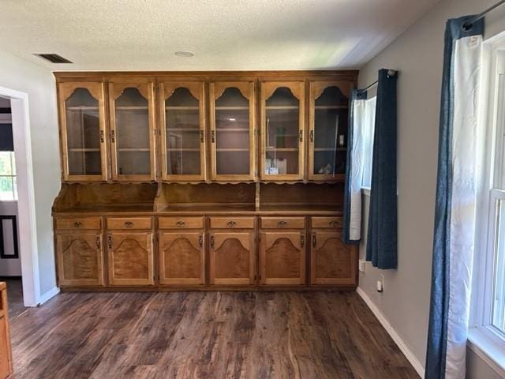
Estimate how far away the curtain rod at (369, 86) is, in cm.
290.7
